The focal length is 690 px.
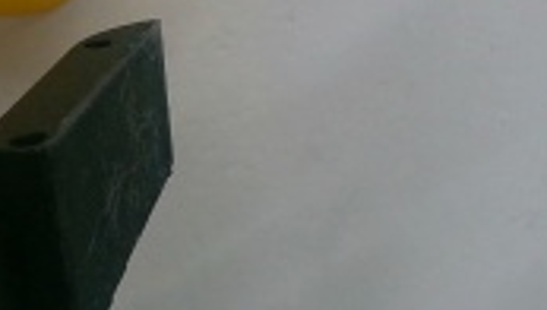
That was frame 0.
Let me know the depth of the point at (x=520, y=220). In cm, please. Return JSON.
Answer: {"value_cm": 16.8}
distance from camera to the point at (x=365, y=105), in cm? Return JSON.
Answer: {"value_cm": 17.6}
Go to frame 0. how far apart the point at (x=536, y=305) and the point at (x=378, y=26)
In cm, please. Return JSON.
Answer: {"value_cm": 8.2}
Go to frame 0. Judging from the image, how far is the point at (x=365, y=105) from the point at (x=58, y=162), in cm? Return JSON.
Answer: {"value_cm": 11.0}
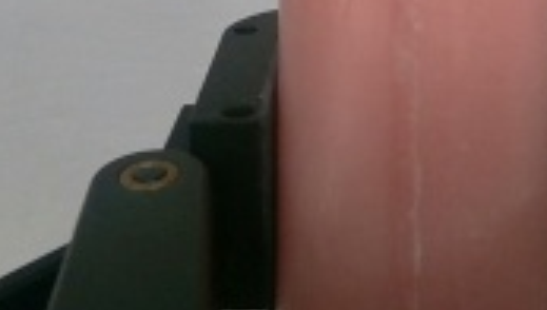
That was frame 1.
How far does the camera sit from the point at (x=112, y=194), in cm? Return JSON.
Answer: {"value_cm": 7.6}
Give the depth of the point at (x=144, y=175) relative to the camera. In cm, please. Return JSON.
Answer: {"value_cm": 8.1}
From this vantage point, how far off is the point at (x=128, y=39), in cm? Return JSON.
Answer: {"value_cm": 17.0}
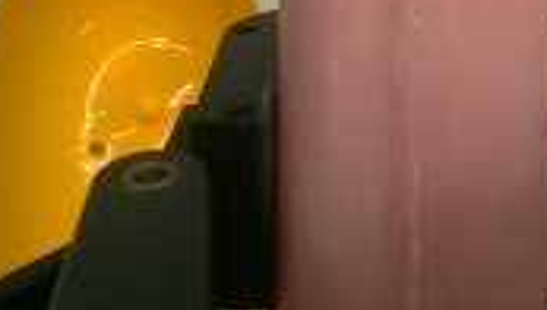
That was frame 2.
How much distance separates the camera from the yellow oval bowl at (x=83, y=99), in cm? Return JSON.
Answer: {"value_cm": 18.7}
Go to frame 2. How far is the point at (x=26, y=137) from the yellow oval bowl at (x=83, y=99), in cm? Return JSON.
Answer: {"value_cm": 1.7}
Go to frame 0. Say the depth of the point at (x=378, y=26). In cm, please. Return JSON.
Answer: {"value_cm": 18.4}
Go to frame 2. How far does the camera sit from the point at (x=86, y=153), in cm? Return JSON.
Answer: {"value_cm": 18.9}
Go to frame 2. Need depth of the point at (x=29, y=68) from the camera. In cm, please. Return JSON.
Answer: {"value_cm": 17.3}
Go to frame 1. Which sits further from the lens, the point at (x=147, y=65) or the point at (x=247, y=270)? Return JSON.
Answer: {"value": "point at (x=147, y=65)"}
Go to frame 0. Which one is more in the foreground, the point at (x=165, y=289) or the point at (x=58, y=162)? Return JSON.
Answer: {"value": "point at (x=58, y=162)"}
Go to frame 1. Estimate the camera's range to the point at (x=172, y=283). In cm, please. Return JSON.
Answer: {"value_cm": 6.4}
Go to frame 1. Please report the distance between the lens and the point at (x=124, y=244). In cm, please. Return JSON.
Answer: {"value_cm": 6.9}
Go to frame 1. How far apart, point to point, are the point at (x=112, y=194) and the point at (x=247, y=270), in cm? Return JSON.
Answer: {"value_cm": 1.9}
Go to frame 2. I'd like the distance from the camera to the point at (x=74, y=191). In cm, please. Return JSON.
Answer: {"value_cm": 18.9}
